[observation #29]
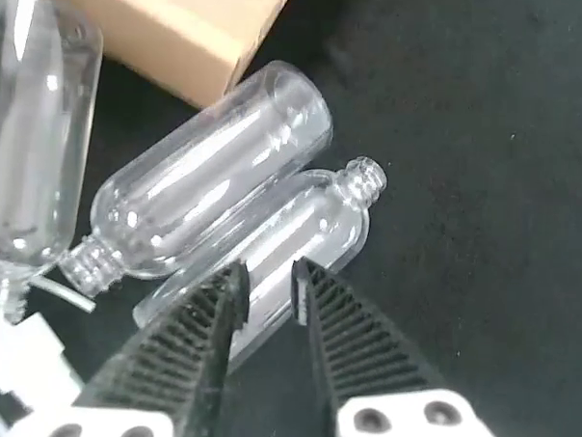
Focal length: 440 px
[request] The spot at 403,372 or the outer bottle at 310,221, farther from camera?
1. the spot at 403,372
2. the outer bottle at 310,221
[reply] 2.
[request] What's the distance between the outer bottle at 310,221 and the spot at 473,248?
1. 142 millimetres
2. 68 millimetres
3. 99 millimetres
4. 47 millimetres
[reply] 3.
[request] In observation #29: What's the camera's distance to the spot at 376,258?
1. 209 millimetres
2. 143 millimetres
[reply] 1.
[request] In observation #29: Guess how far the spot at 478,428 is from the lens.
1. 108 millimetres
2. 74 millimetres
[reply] 2.
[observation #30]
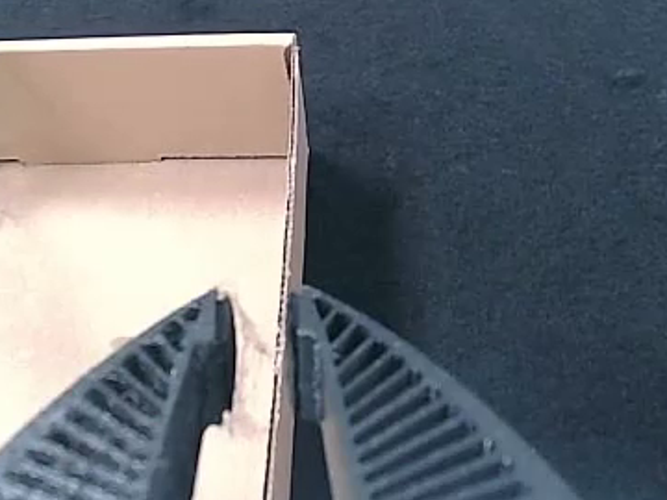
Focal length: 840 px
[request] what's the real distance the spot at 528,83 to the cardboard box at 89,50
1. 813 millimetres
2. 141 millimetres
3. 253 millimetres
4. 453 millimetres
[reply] 2.
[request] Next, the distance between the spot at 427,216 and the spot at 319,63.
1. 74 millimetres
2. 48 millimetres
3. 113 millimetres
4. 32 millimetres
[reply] 1.
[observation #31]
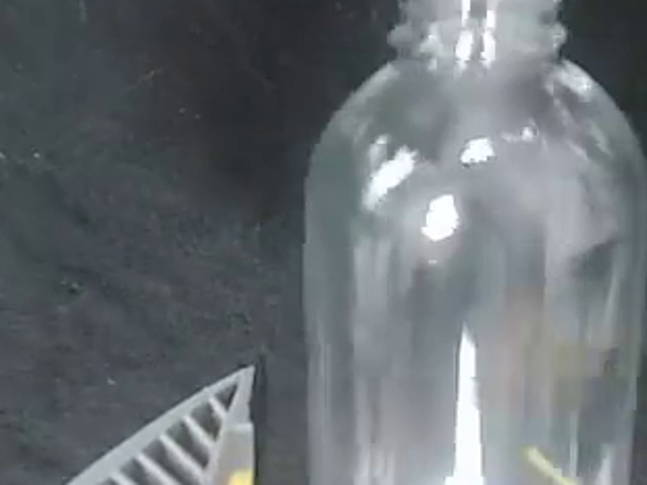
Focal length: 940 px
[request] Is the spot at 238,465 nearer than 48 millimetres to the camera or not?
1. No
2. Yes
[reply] 1.
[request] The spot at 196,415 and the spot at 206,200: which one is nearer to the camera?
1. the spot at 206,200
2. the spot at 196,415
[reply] 2.
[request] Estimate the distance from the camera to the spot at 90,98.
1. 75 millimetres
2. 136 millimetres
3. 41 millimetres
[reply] 2.
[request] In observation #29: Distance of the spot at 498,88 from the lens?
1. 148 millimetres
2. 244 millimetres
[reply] 2.
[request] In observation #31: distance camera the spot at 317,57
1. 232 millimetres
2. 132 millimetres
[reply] 2.
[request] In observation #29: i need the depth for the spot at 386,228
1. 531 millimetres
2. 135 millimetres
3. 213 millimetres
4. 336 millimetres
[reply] 3.
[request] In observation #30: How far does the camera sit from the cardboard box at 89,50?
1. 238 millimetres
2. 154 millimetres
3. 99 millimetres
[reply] 1.
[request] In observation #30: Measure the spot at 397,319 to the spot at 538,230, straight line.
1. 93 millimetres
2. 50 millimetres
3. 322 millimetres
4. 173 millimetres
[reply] 2.
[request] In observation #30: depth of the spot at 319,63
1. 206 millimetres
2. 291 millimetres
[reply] 2.
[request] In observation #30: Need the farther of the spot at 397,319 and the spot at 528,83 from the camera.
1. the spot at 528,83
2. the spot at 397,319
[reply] 1.
